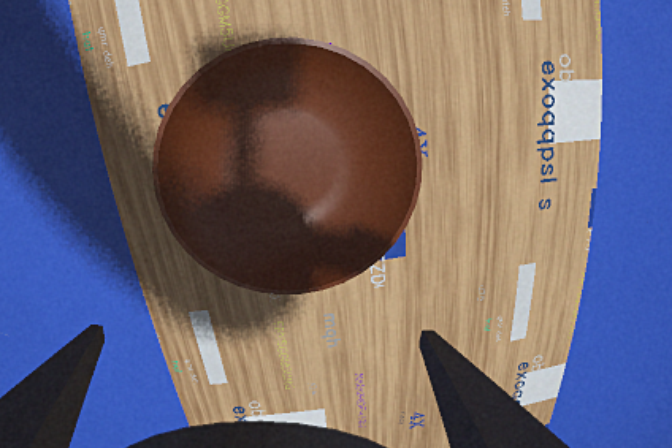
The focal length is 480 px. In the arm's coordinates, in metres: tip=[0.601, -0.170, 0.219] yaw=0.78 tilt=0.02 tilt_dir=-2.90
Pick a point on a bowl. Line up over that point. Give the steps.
Bowl: pixel (287, 165)
Spot straight below the gripper: (268, 186)
Gap right in the image ≈ 0.012 m
Gap up in the image ≈ 0.013 m
Image right, in the arm's axes = (cos(yaw), sin(yaw)) = (cos(0.78), sin(0.78)) = (0.711, 0.703)
Image up, in the arm's axes = (-sin(yaw), cos(yaw)) = (-0.703, 0.711)
Move = gap right × image right + gap up × image up = 0.012 × (0.711, 0.703) + 0.013 × (-0.703, 0.711) = (-0.001, 0.018) m
Goal = tip + move = (0.601, -0.170) + (-0.001, 0.018) = (0.600, -0.152) m
Length of the move = √((-0.001)² + 0.018²) = 0.018 m
Already lined up (within 0.02 m)? 0.018 < 0.02, so yes
